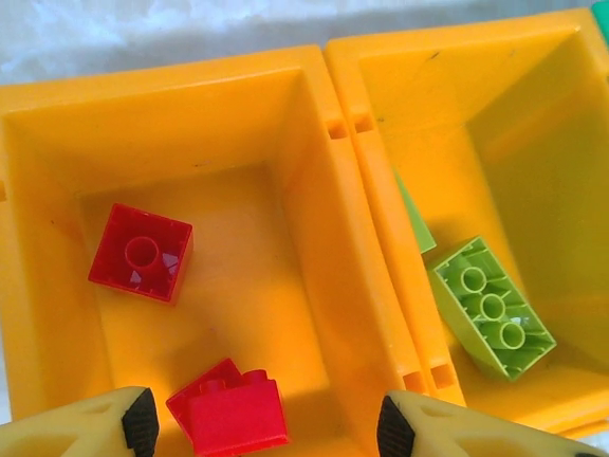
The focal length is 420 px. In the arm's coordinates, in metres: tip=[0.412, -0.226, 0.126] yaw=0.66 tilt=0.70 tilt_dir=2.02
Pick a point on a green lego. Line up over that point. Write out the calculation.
Green lego: pixel (483, 307)
Where the gripper would land: (240, 390)
Gap right in the image ≈ 0.125 m
Gap up in the image ≈ 0.036 m
Image right, in the arm's axes = (cos(yaw), sin(yaw)) = (cos(0.66), sin(0.66)) = (0.790, 0.613)
Image up, in the arm's axes = (-sin(yaw), cos(yaw)) = (-0.613, 0.790)
Move = gap right × image right + gap up × image up = 0.125 × (0.790, 0.613) + 0.036 × (-0.613, 0.790) = (0.077, 0.105) m
Target = tip + move = (0.412, -0.226) + (0.077, 0.105) = (0.489, -0.121) m
Distance to move = √(0.077² + 0.105²) = 0.130 m
Lined up already (within 0.02 m)? 0.130 ≥ 0.02, so no
